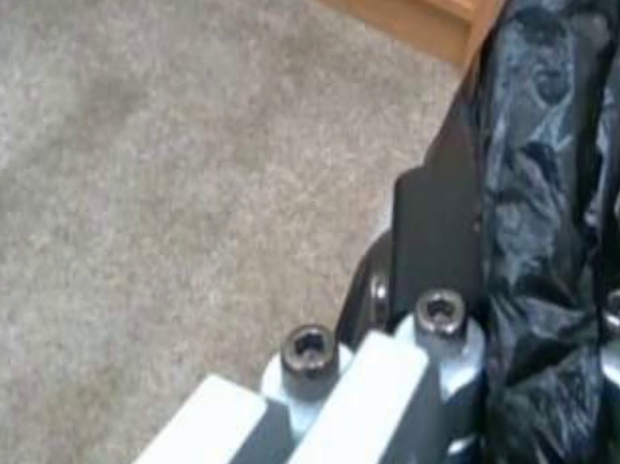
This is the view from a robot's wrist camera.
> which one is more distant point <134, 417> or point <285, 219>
Point <285, 219>
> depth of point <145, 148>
603 mm
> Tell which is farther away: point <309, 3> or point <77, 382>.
Point <309, 3>
